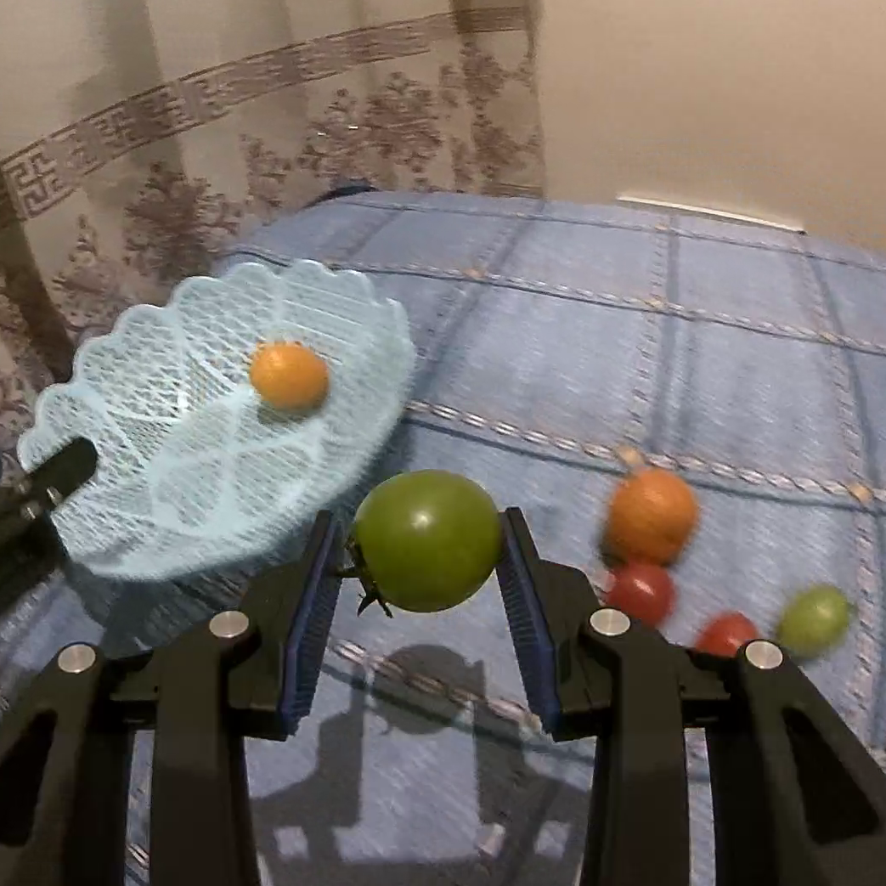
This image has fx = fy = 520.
> If the round orange seen at (x=289, y=376) were pushed a little toward the left edge of the frame, would it get farther from the centre?
Yes.
> For a narrow frame that holds only half the photo, right or left, which half should go in so the round orange seen at (x=289, y=376) is excluded?
Right.
> Should the photographer's focus distance for the red tomato seen at (x=643, y=587) be set nearer or farther compared with that for the round orange seen at (x=289, y=376)?
Nearer.
